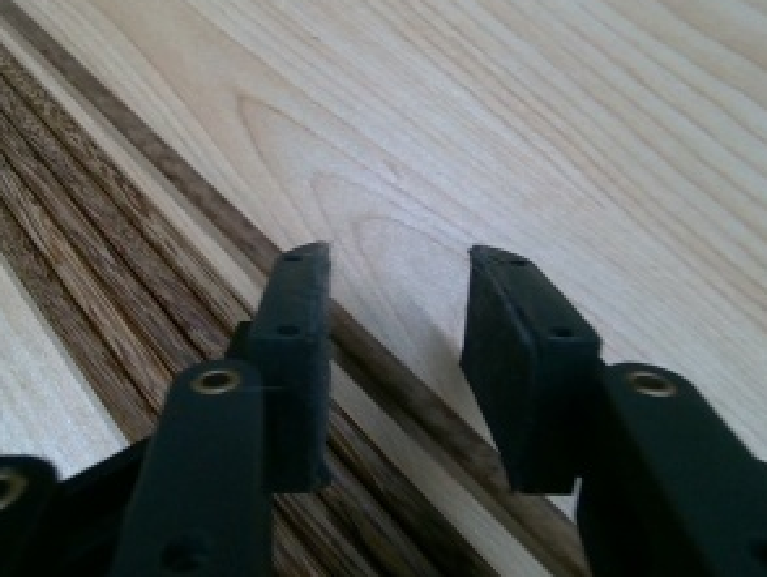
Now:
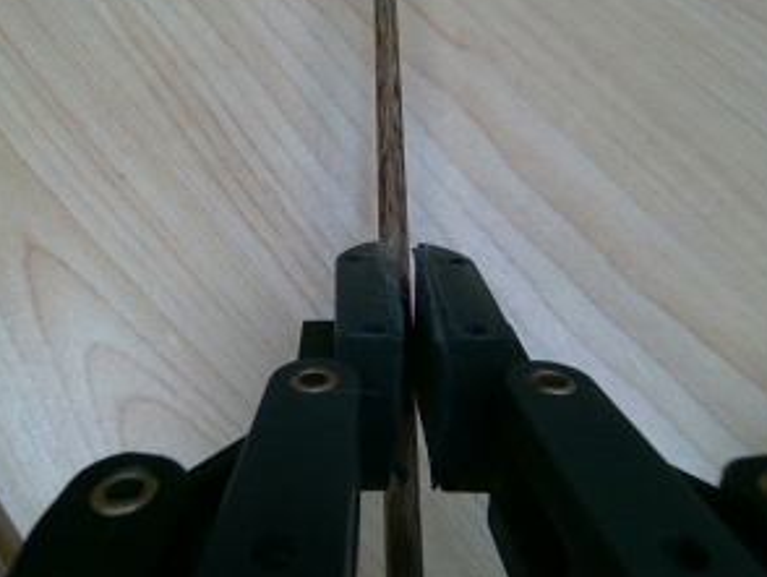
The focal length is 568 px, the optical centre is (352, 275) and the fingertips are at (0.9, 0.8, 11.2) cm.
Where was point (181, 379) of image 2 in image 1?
[412, 201]
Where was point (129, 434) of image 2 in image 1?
[367, 247]
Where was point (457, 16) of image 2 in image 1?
out of view
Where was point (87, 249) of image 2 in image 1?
[295, 96]
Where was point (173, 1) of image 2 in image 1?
out of view
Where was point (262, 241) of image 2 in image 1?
[459, 84]
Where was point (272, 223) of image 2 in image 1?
[466, 69]
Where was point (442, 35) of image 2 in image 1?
out of view
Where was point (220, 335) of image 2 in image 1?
[439, 163]
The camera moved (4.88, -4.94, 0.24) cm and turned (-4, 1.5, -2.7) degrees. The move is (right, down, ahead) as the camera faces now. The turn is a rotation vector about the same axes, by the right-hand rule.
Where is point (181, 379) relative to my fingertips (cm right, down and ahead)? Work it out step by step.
In image 1: (412, 201)
Lens distortion: small
With the camera's turn undone = (412, 201) rotated by (4, -1.5, 2.7) degrees = (402, 163)
Shift in x = 402 - 181 = 221 px
Pixels from centre = 402 - 352 = 50 px
Depth = (focal length * move right - pixels from centre * move ahead) / shift = (568 * 4.88 - 50 * 0.24) / 221 = (2771.84 - 12) / 221 = 2759.84 / 221 = 12.5 cm
Right of the camera = (x - centre x) * depth / focal length = (181 - 352) * 12.5 / 568 = -3.8 cm
Down from the camera = (y - centre y) * depth / focal length = (379 - 275) * 12.5 / 568 = 2.3 cm
Offset = (right, down, depth) - fingertips = (-3.8, 2.3, 12.5) - (0.9, 0.8, 11.2) = (-4.7, 1.5, 1.3) cm
If I closed now, would that point be between the fingertips? no
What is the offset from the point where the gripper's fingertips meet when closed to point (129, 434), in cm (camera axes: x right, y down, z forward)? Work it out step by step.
In image 1: (367, 247)
Lens distortion: small
With the camera's turn undone = (367, 247) rotated by (4, -1.5, 2.7) degrees = (354, 207)
Shift in y = 207 - 434 = -227 px
Pixels from centre = 207 - 275 = -68 px
Depth = (focal length * move down - pixels from centre * move ahead) / shift = (568 * (-4.94) - (-68) * 0.24) / (-227) = (-2805.92 - (-16.32)) / (-227) = -2789.6 / (-227) = 12.3 cm
Right of the camera = (x - centre x) * depth / focal length = (129 - 352) * 12.3 / 568 = -4.8 cm
Down from the camera = (y - centre y) * depth / focal length = (434 - 275) * 12.3 / 568 = 3.4 cm
Offset = (right, down, depth) - fingertips = (-4.8, 3.4, 12.3) - (0.9, 0.8, 11.2) = (-5.7, 2.6, 1.1) cm
If I closed now, would that point be between the fingertips? no
